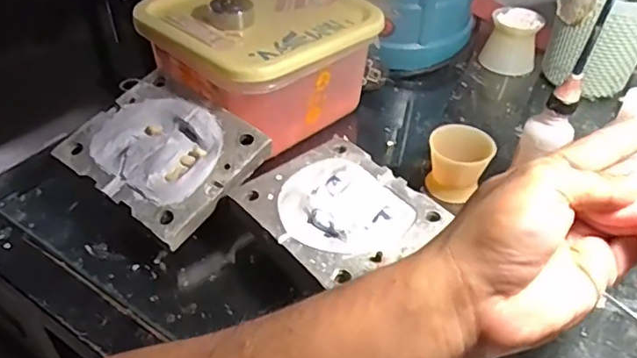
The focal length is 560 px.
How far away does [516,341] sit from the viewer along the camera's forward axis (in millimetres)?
243

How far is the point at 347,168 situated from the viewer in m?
0.429

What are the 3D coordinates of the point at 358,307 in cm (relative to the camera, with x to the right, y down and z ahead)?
(1.8, 5.8, 24.7)

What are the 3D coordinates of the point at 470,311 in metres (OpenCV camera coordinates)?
(0.067, 0.058, 0.242)

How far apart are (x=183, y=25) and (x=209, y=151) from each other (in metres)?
0.126

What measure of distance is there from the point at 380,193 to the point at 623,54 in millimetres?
325

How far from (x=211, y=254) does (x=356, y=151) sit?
0.141 metres

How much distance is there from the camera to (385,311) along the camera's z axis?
244mm

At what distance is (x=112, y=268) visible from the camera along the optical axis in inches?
15.84

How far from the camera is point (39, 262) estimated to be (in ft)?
1.347

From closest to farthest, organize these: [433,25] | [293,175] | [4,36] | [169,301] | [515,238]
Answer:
[515,238]
[169,301]
[293,175]
[433,25]
[4,36]

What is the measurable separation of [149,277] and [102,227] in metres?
0.064

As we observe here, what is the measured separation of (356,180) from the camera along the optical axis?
422mm

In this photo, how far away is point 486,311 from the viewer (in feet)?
0.795

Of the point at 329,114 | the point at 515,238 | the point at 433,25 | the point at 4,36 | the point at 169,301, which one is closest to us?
the point at 515,238

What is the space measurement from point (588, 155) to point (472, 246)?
0.099 metres

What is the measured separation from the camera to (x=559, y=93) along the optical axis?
410 mm

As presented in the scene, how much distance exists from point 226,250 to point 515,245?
267mm

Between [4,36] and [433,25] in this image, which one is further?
[4,36]

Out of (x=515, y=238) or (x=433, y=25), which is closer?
(x=515, y=238)

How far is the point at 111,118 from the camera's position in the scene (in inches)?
17.38

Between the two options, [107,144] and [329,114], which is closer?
[107,144]

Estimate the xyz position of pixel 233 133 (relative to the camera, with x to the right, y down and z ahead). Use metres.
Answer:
(-0.066, -0.035, 0.431)
